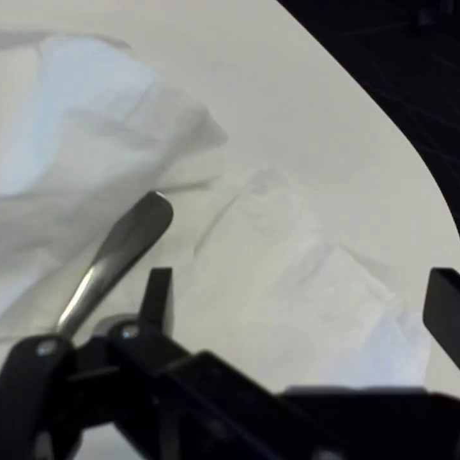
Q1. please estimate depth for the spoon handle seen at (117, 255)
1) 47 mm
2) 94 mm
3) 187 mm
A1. 3

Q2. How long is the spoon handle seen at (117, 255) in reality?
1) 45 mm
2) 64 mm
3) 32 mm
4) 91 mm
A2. 2

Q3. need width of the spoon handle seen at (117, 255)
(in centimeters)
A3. 1.5 cm.

